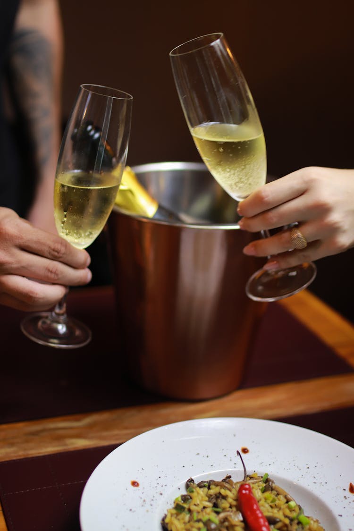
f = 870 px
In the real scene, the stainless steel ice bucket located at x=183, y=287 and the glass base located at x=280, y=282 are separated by 9 cm, point to point.
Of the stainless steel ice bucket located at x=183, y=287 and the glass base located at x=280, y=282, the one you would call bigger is the stainless steel ice bucket.
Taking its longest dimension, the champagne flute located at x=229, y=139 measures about 23 cm.
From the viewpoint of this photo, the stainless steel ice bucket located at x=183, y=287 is 78 cm away.
